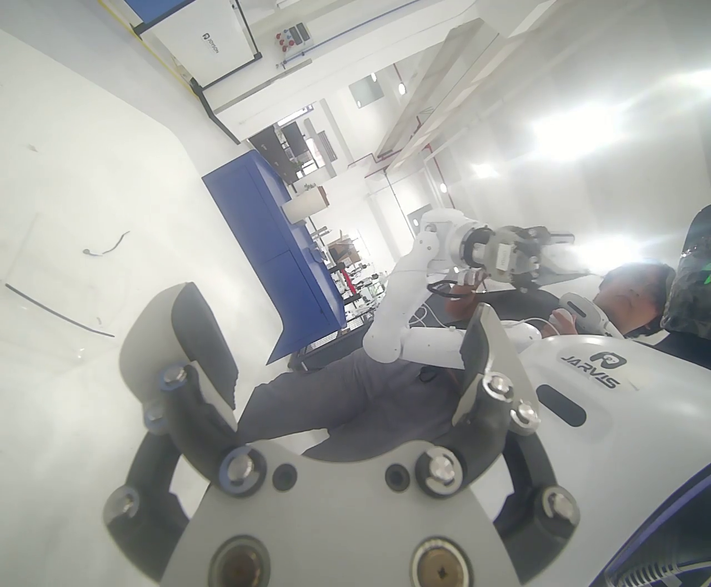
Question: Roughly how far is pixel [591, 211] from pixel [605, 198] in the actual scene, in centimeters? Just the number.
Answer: 43.8

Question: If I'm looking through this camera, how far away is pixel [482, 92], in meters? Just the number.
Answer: 6.890

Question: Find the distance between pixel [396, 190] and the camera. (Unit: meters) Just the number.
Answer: 8.079

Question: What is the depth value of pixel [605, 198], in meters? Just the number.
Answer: 5.835

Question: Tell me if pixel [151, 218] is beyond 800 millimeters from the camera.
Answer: No.

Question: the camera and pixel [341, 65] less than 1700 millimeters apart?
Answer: No.

